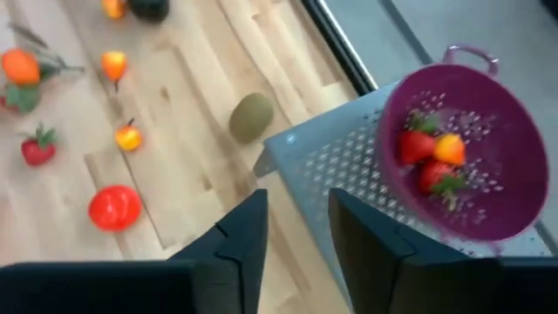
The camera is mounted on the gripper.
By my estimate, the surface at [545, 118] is 66.2 inches from the camera.
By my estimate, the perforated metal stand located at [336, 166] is 10.9 inches from the camera.
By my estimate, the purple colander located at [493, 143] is 10.9 inches from the camera.
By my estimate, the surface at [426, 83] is 10.1 inches from the camera.
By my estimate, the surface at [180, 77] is 16.4 inches from the camera.
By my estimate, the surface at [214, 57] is 17.2 inches from the camera.
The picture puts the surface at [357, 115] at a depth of 11.7 inches.
